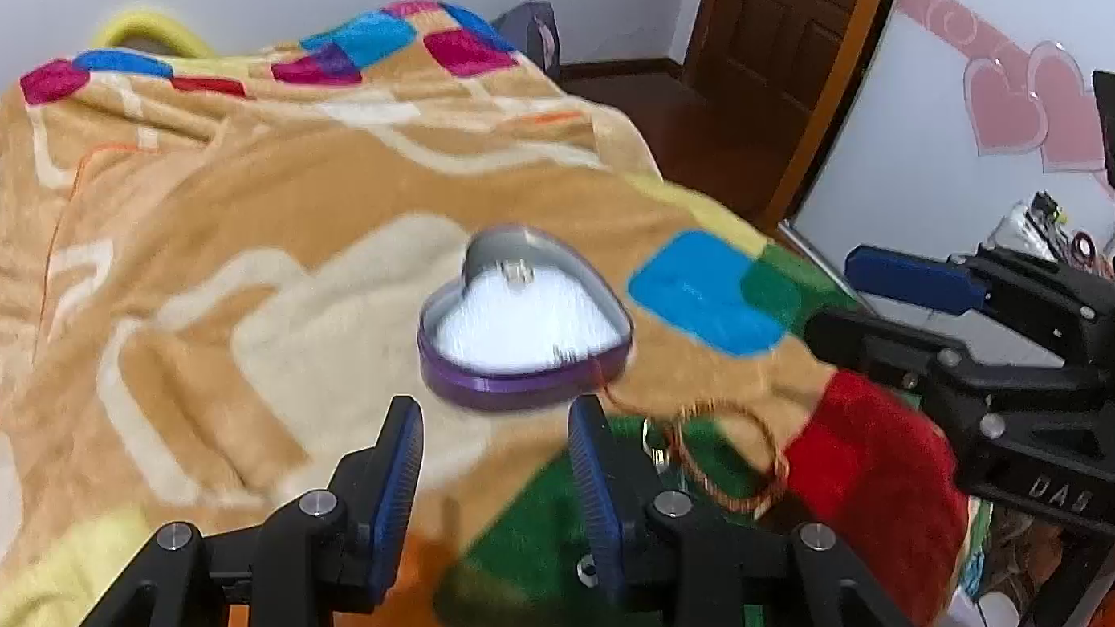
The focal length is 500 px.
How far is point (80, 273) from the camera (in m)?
0.291
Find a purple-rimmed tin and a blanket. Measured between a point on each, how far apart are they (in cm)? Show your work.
Purple-rimmed tin: pixel (466, 386), depth ≈ 21.8 cm
Blanket: pixel (208, 256), depth ≈ 26.1 cm
Offset in the image plane ≈ 17.2 cm
Depth offset = 26.1 - 21.8 = 4.3 cm
Total distance = √(offset in the image plane² + depth offset²) = √(17.2² + 4.3²) = 17.7 cm
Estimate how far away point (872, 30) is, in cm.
73.4
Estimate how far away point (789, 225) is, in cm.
117.4
